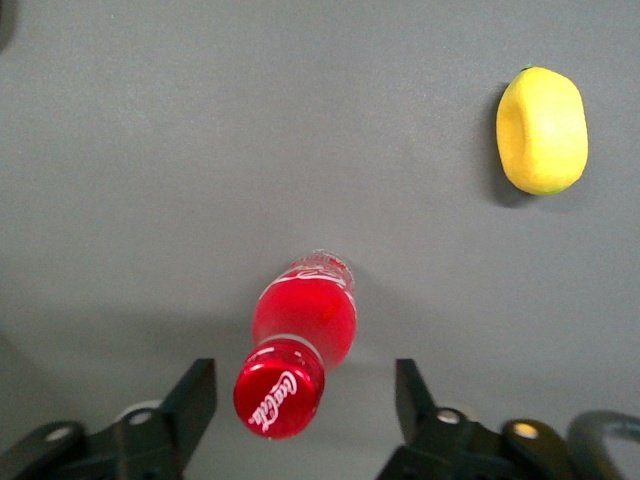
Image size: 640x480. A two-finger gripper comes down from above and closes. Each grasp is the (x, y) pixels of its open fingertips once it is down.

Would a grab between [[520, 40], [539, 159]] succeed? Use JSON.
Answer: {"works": false, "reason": "finger_hits_object"}

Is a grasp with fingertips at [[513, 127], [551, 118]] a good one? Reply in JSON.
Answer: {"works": false, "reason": "too_narrow"}

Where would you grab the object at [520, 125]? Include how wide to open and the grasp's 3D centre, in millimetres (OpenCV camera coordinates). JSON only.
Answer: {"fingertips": [[478, 131], [587, 117]], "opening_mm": 75, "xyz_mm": [144, -81, 266]}

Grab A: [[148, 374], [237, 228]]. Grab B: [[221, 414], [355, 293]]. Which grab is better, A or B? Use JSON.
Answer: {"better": "B", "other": "misses"}

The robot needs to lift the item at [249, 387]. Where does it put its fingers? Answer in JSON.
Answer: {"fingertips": [[232, 319], [357, 364]]}

